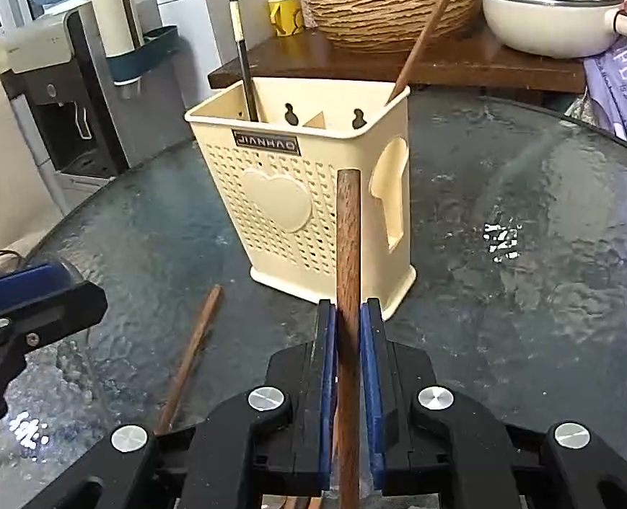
Ranking point column 157, row 117 and point column 506, row 86 by distance from the camera, which comes out farther?

The more distant is point column 157, row 117.

Which would the camera see as farther away: point column 506, row 10 or point column 260, row 161?

Point column 506, row 10 is the more distant one.

Any idea how far point column 238, row 183 is from point column 506, row 86, in cm?

Estimated: 59.1 centimeters.

Compute the depth of point column 624, row 375 in camera coordinates. Measure in cm.

Looks like 23.6 centimeters.

Depth reading at point column 238, row 183, in cm?

The depth is 30.5 centimeters.

Camera-to-point column 237, row 148 range, in cm?

It's roughly 27.9 centimeters from the lens.

